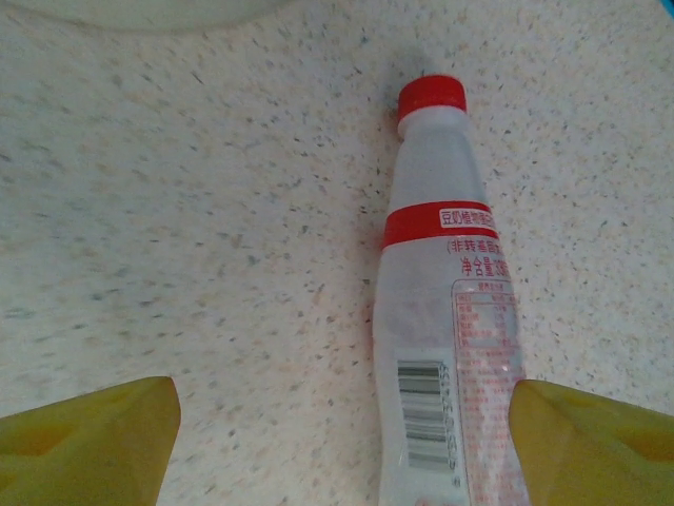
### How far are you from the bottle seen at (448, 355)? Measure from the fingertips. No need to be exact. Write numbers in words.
Six centimetres

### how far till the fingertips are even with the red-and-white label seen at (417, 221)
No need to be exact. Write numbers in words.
Eight centimetres

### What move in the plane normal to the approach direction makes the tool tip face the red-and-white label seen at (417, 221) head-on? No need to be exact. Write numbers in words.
Three centimetres to the right, one centimetre up

